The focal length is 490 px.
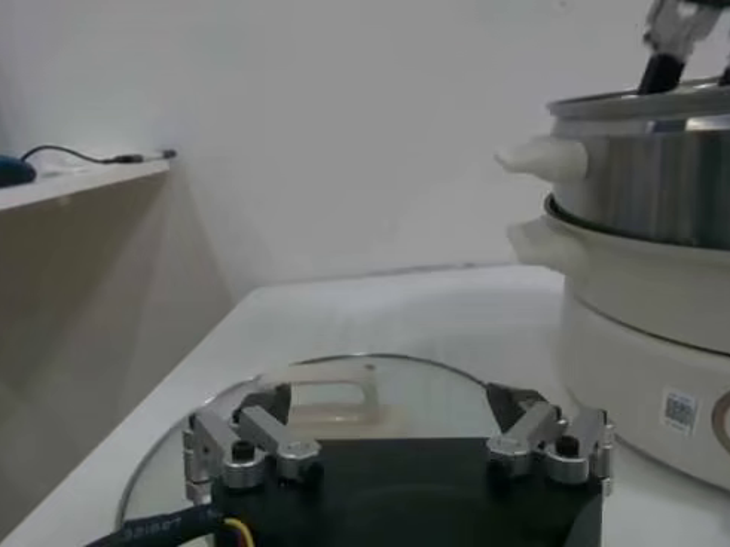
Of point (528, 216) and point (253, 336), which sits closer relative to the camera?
point (253, 336)

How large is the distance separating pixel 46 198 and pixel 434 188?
0.465 metres

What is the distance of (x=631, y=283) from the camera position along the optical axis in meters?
0.279

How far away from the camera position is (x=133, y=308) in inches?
31.61

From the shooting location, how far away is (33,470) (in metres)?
0.941

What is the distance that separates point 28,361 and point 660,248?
98.7 centimetres

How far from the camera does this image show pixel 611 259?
28.7 centimetres

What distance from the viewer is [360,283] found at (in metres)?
0.706

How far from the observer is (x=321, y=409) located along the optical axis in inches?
13.51

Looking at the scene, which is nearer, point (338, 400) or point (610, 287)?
point (610, 287)

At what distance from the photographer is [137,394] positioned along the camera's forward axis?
852 mm

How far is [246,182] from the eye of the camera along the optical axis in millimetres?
717

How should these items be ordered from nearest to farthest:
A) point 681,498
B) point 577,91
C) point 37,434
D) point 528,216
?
point 681,498
point 577,91
point 528,216
point 37,434

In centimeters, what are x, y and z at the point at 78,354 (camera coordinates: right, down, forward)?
(-50.1, 14.1, 84.4)

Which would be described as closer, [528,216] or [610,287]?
[610,287]

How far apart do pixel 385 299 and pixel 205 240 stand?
310 mm

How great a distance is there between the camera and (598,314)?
0.315 metres

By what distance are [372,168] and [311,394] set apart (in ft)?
1.361

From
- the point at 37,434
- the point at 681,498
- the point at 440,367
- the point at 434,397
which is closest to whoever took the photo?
the point at 681,498

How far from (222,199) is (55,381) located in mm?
479

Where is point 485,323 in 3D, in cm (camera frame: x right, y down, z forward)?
(12.9, 5.3, 52.3)

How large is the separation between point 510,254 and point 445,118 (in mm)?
210

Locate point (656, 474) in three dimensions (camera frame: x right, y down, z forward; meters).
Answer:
(0.178, 0.123, 0.295)
